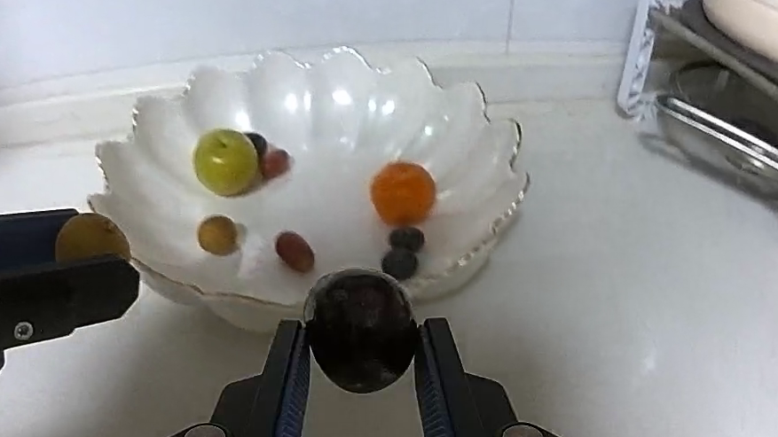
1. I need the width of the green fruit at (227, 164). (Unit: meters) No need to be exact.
The breadth of the green fruit at (227, 164) is about 0.05 meters.
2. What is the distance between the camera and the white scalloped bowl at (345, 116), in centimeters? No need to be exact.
The z-distance from the camera to the white scalloped bowl at (345, 116) is 46 centimeters.
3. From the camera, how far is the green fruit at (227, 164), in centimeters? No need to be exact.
The green fruit at (227, 164) appears at a camera distance of 38 centimeters.
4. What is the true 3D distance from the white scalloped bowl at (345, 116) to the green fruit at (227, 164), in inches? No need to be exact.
The distance separating the white scalloped bowl at (345, 116) and the green fruit at (227, 164) is roughly 5 inches.
